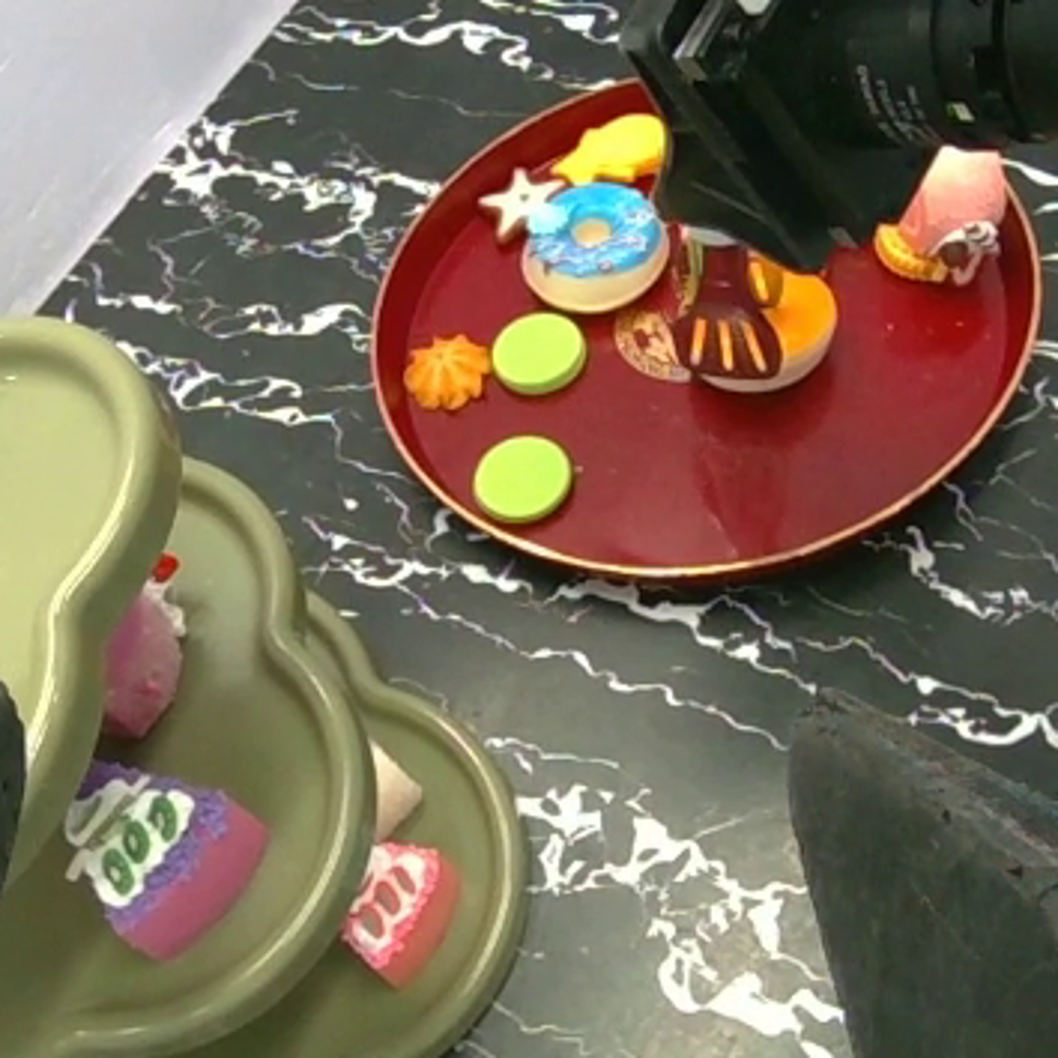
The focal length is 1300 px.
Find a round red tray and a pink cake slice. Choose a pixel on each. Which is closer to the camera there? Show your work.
Round red tray: pixel (730, 482), depth: about 56.3 cm
Pink cake slice: pixel (168, 841), depth: about 36.5 cm
Compare the depths: 36.5 < 56.3
Closer: pink cake slice
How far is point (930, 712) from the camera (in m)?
0.494
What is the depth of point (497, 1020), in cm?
47.8
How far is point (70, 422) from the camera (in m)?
0.346
